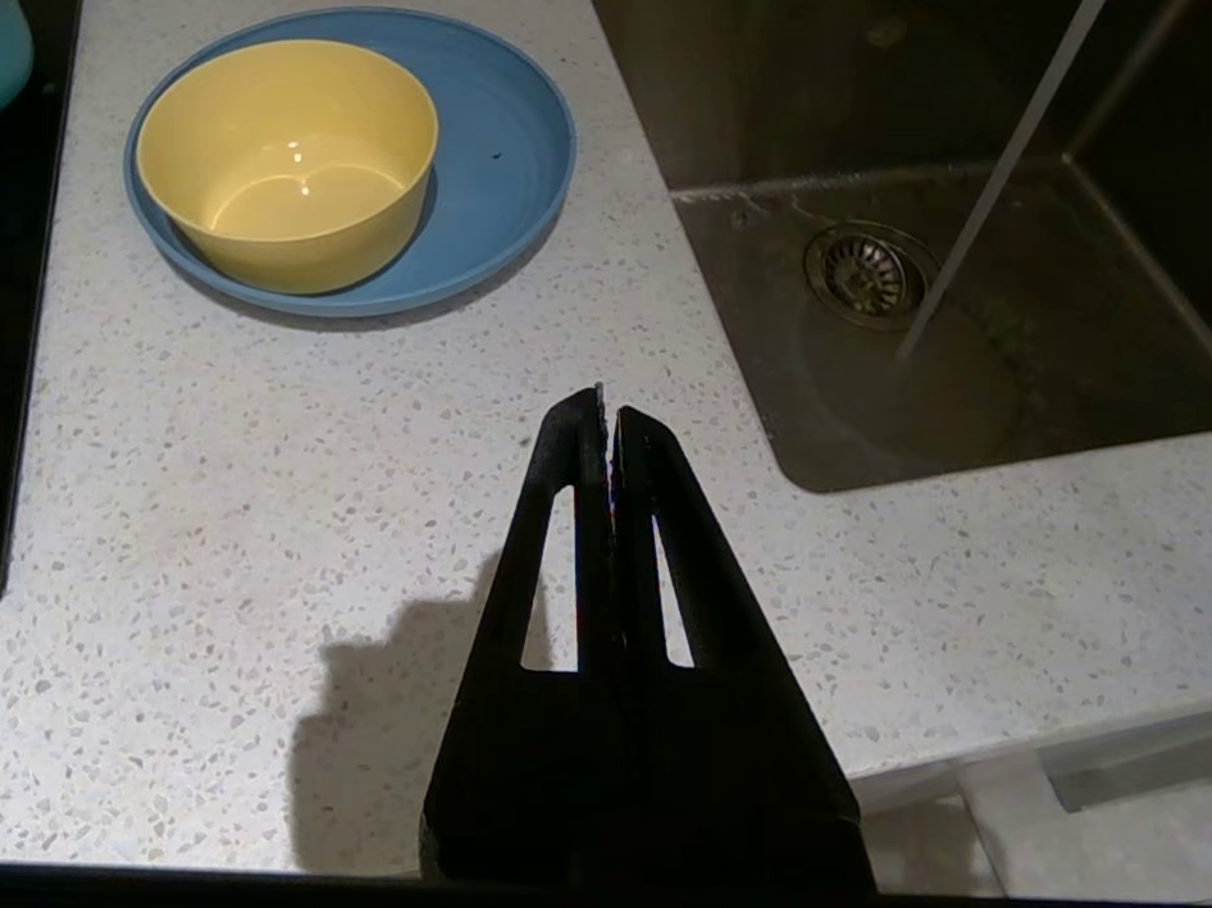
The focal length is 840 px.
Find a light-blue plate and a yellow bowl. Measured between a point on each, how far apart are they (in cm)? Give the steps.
Light-blue plate: pixel (502, 163), depth ≈ 38.1 cm
Yellow bowl: pixel (287, 141), depth ≈ 37.4 cm
Difference across the image ≈ 9.7 cm
Depth difference = 38.1 - 37.4 = 0.7 cm
Distance = √(difference across the image² + depth difference²) = √(9.7² + 0.7²) = 9.7 cm
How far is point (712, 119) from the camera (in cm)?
64.4
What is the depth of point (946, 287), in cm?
65.0
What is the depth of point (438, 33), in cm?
41.2
